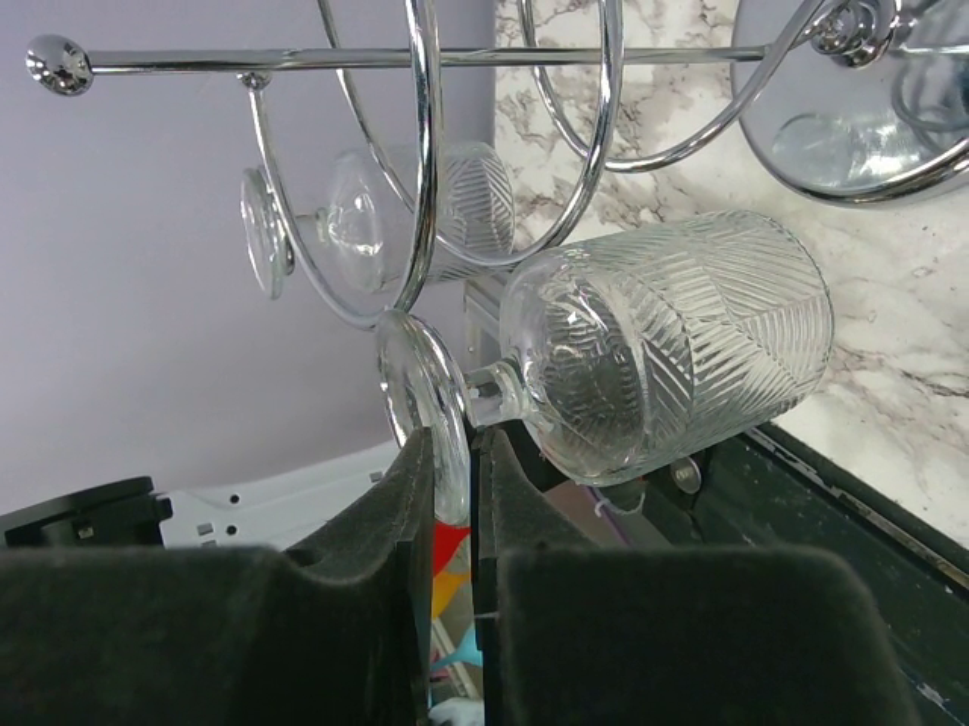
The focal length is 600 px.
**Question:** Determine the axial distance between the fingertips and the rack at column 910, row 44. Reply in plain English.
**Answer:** Looks like 6.8 inches.

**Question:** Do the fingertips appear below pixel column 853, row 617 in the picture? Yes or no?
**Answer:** No.

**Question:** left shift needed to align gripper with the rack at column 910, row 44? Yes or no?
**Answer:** No

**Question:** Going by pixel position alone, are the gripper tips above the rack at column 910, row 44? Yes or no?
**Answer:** No.

